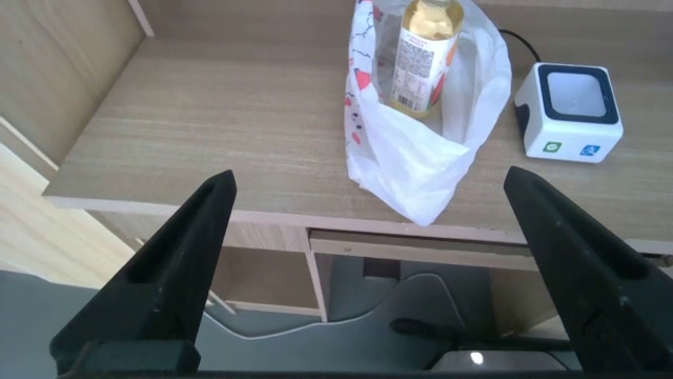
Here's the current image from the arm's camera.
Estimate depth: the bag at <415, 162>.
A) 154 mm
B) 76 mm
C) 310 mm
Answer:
C
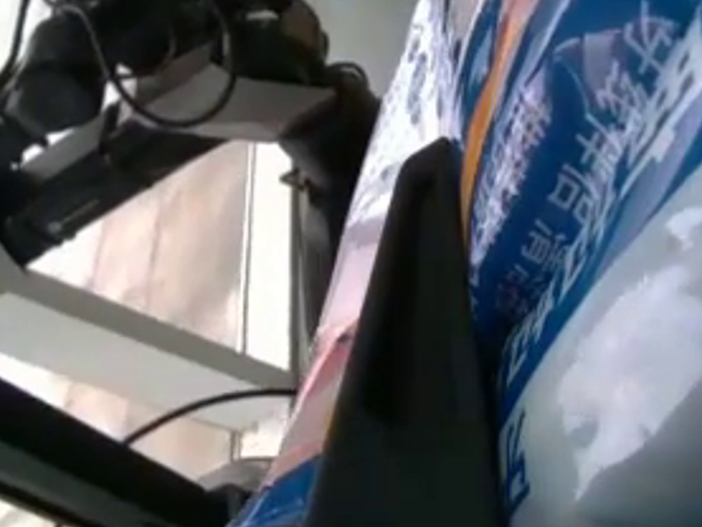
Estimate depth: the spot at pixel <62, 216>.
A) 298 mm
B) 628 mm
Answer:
B
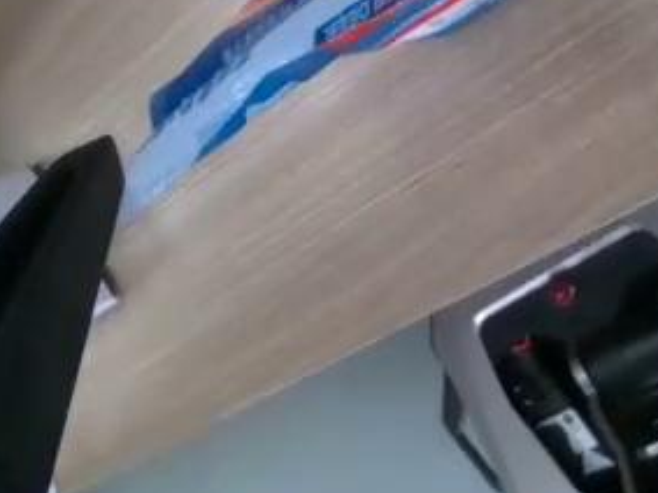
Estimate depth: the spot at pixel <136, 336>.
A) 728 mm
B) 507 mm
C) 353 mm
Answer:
B
